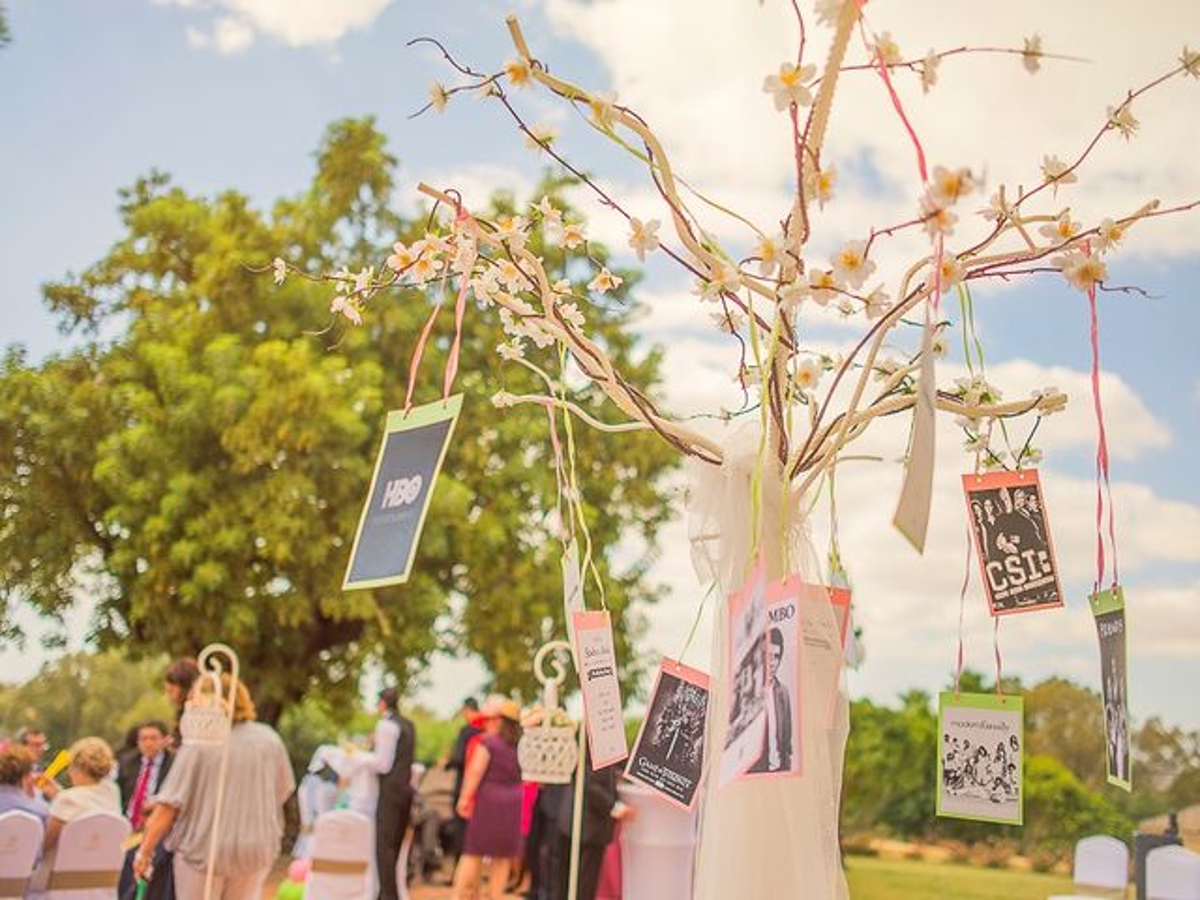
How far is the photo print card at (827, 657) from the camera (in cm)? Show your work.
Endpoints: (825, 586), (822, 730)
True span: about 24.8 cm
Span in pixels = sqrt((825 - 822)^2 + (730 - 586)^2) = 144 px
Focal length: about 1330 px
Distance from the camera = focal length * true span / span in pixels = 1330 * 24.8 / 144 = 229.1 cm
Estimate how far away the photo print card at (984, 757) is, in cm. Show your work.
Endpoints: (982, 693), (979, 821)
True span: about 25.0 cm
Span in pixels = sqrt((982 - 979)^2 + (821 - 693)^2) = 128 px
Distance from the camera = focal length * true span / span in pixels = 1330 * 25.0 / 128 = 259.8 cm
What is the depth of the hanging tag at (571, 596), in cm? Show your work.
Endpoints: (569, 542), (574, 652)
True span: about 24.2 cm
Span in pixels = sqrt((574 - 569)^2 + (652 - 542)^2) = 110 px
Distance from the camera = focal length * true span / span in pixels = 1330 * 24.2 / 110 = 292.6 cm
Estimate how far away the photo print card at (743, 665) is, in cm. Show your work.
Endpoints: (754, 574), (740, 777)
True span: about 30.7 cm
Span in pixels = sqrt((754 - 740)^2 + (777 - 574)^2) = 203 px
Distance from the camera = focal length * true span / span in pixels = 1330 * 30.7 / 203 = 201.1 cm
